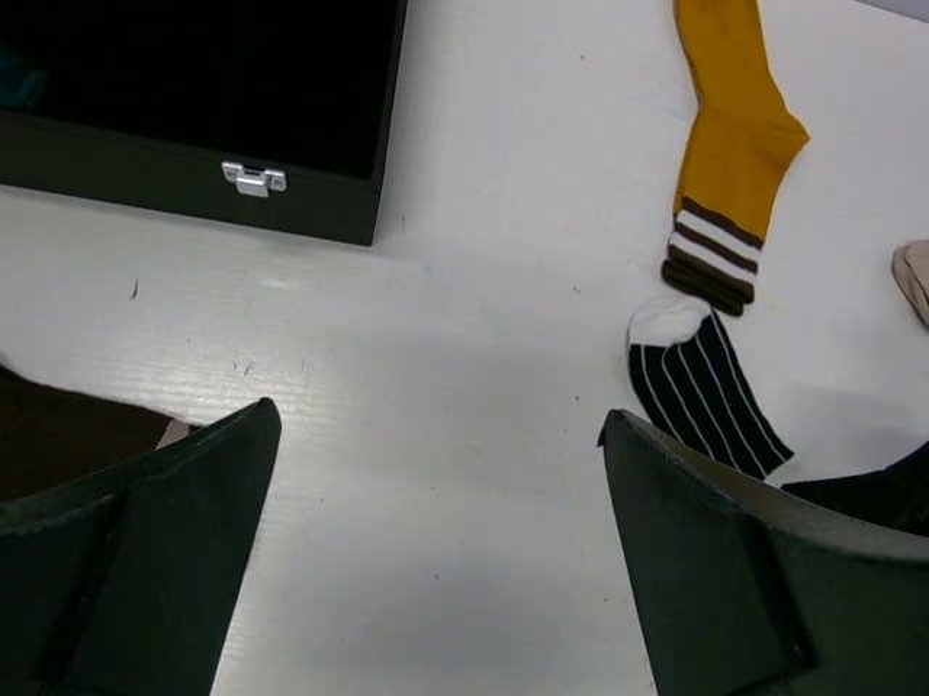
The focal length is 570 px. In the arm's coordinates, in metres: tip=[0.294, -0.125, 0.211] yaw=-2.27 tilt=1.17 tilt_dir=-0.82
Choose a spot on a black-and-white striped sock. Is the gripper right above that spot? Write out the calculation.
Black-and-white striped sock: pixel (691, 387)
Where the gripper would land: (366, 470)
Offset right in the image ≈ 0.218 m
Offset up in the image ≈ 0.059 m
Image right, in the arm's axes = (cos(yaw), sin(yaw)) = (cos(-2.27), sin(-2.27)) = (-0.644, -0.765)
Image up, in the arm's axes = (-sin(yaw), cos(yaw)) = (0.765, -0.644)
Move = offset right * image right + offset up * image up = 0.218 * (-0.644, -0.765) + 0.059 * (0.765, -0.644) = (-0.095, -0.205) m
Goal = tip + move = (0.294, -0.125) + (-0.095, -0.205) = (0.199, -0.330) m
Distance to move = sqrt((-0.095)^2 + (-0.205)^2) = 0.226 m
Lined up (within 0.02 m)? 0.226 >= 0.02, so no
